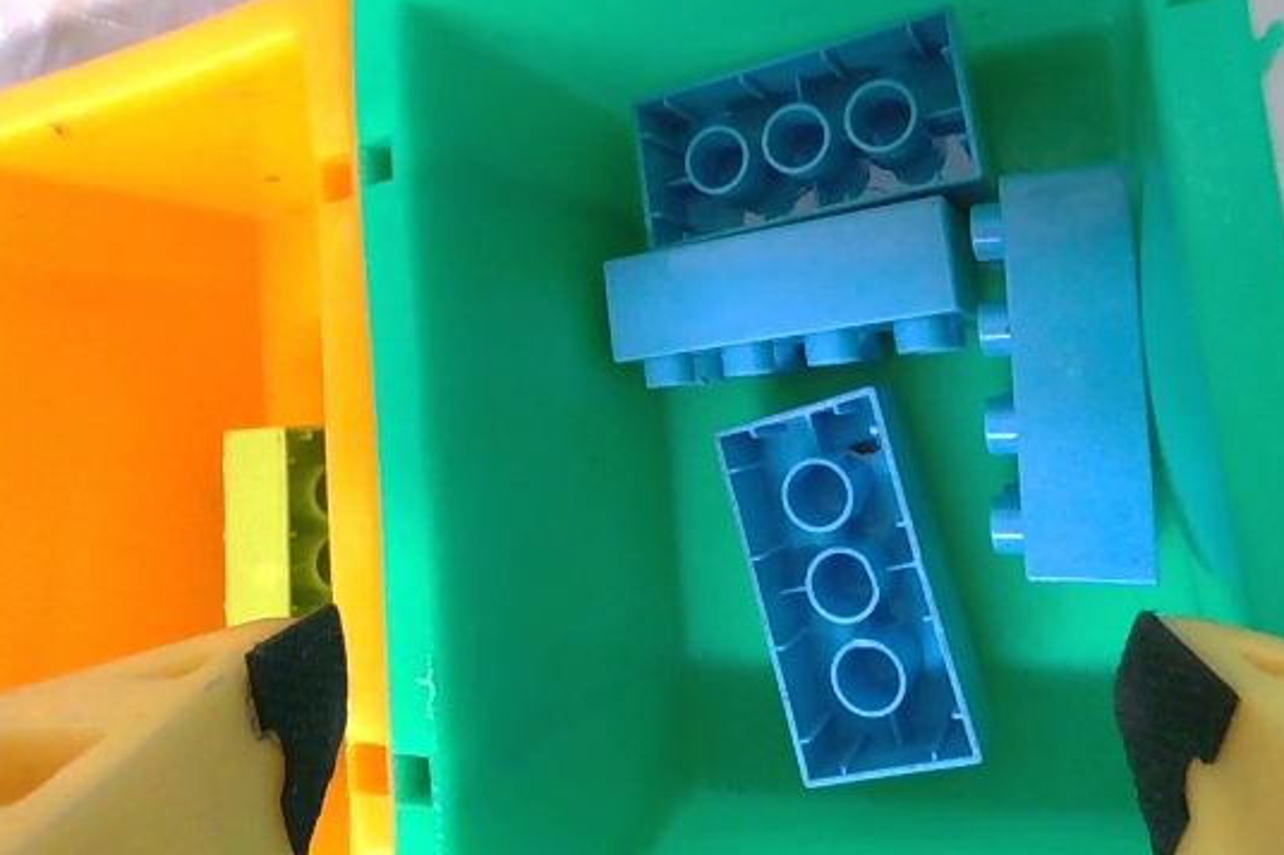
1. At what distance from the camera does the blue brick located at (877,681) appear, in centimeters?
16.3
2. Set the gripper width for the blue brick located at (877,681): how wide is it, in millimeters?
32
